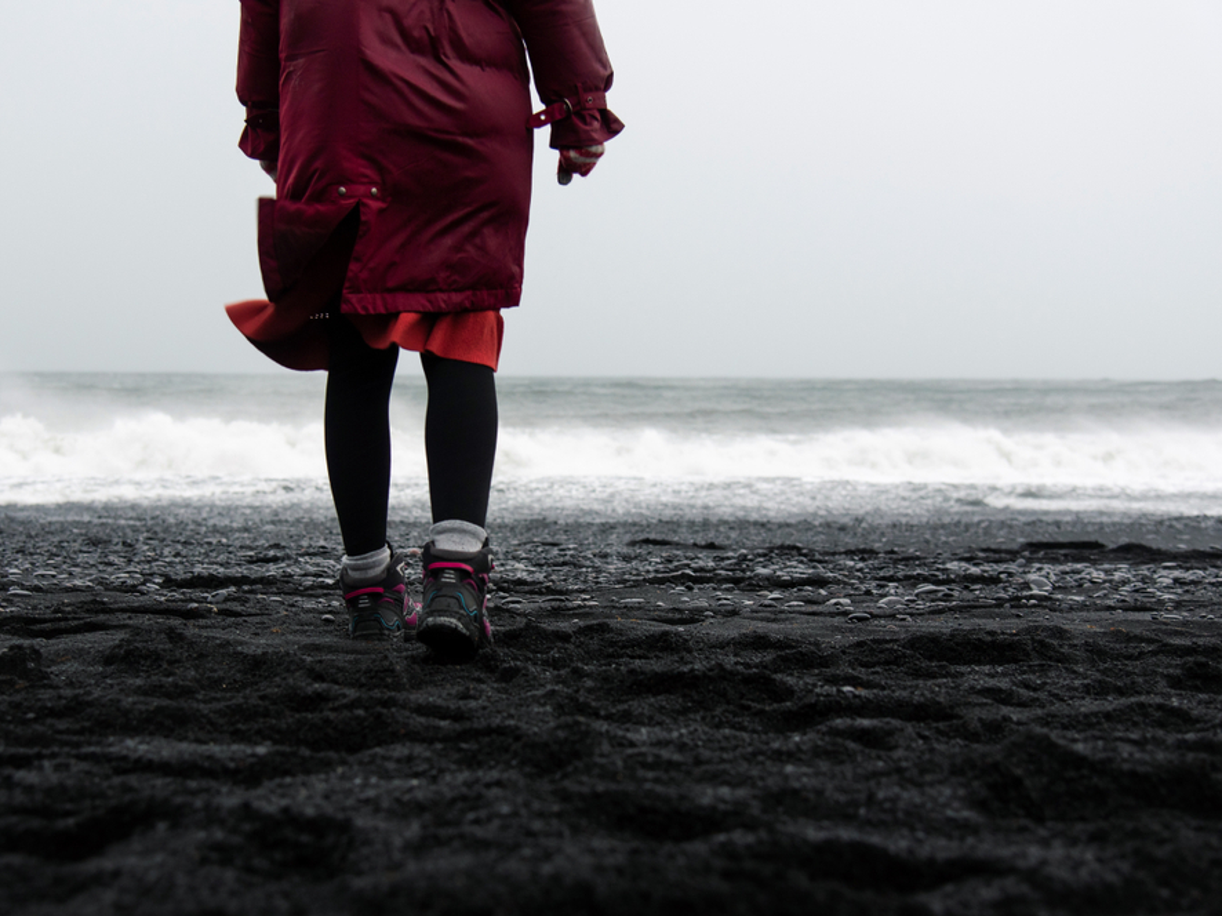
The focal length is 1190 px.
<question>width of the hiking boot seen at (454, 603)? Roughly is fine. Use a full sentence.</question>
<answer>The real width of the hiking boot seen at (454, 603) is roughly 0.1 metres.</answer>
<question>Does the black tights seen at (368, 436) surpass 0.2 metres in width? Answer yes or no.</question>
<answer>yes</answer>
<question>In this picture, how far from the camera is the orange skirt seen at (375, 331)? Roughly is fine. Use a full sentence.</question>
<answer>In this image, the depth of the orange skirt seen at (375, 331) is roughly 1.8 metres.</answer>
